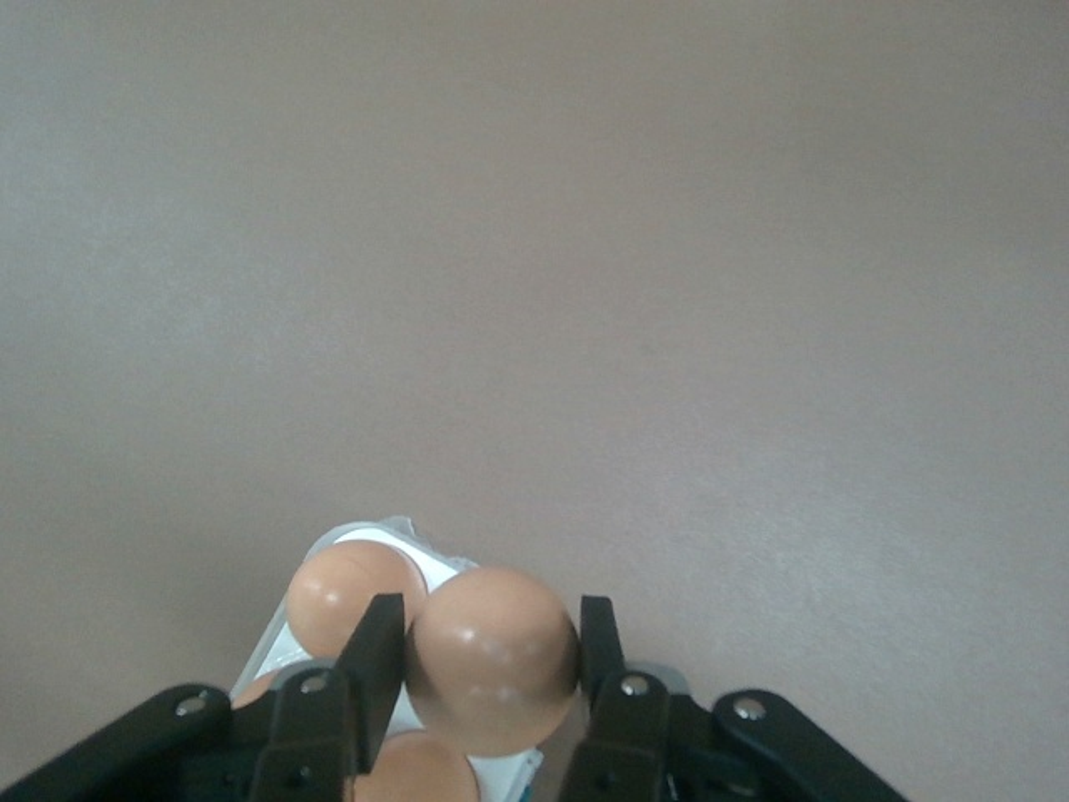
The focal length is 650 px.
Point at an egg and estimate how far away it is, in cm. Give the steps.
Pixel: (491, 650)
Endpoints: (491, 567), (491, 756)
Apparent span = 756 - 567 = 189 px
Real span ≈ 4.1 cm
Depth = focal length · real span / apparent span = 650 · 4.1 / 189 = 14.1 cm
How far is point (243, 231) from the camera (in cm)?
32.2
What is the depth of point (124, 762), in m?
0.096
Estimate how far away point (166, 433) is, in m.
0.295
